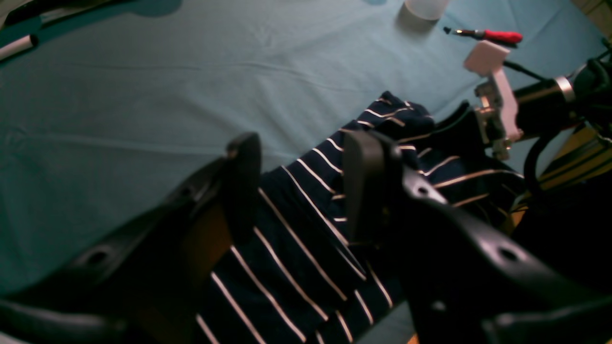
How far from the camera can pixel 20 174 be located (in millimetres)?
263

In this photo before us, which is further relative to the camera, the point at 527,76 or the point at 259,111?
the point at 527,76

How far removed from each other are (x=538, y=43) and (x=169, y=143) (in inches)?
28.97

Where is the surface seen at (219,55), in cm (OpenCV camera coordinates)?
(-13.5, -17.4, 37.9)

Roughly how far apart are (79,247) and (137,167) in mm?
92

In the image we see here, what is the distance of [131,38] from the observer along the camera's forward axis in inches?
14.39

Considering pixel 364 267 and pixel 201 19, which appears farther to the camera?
pixel 201 19

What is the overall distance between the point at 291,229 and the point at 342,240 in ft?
0.18

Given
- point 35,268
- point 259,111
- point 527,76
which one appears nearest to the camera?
point 35,268

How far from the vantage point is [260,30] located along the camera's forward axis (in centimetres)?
41.6

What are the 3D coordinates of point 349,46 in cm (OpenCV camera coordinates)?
(6.4, -21.5, 43.6)

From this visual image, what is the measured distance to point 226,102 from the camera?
344mm

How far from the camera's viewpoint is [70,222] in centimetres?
25.1

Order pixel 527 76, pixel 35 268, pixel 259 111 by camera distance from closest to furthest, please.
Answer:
pixel 35 268 < pixel 259 111 < pixel 527 76

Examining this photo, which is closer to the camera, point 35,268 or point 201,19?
point 35,268

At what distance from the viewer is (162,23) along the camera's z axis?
0.39 metres

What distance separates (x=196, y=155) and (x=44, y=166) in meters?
0.15

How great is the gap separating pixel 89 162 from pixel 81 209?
54mm

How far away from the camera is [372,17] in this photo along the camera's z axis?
48.3cm

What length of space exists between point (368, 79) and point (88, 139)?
37.9 cm

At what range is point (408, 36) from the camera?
0.47 m

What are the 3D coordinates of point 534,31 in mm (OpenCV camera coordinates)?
(495, -317, 565)

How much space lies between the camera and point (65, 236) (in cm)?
24.5
